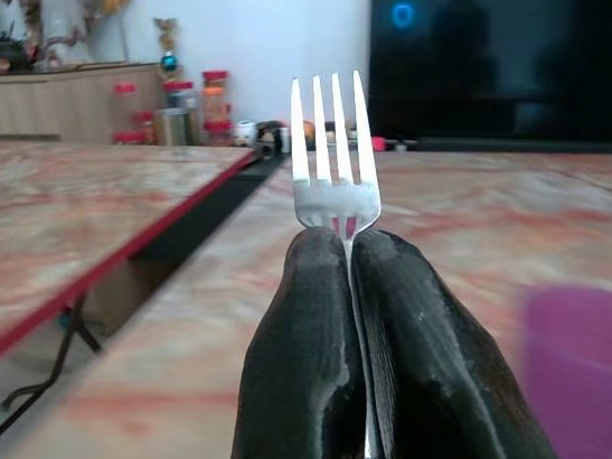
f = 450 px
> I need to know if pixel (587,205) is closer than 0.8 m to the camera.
yes
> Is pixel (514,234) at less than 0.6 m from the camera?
yes
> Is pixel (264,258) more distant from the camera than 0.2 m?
yes
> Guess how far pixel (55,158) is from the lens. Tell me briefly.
Pixel (55,158) sits about 0.961 m away.
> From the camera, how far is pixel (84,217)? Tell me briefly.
0.612 m or so.
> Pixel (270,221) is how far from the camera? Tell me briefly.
Somewhere near 0.582 m.
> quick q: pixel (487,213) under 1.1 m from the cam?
yes
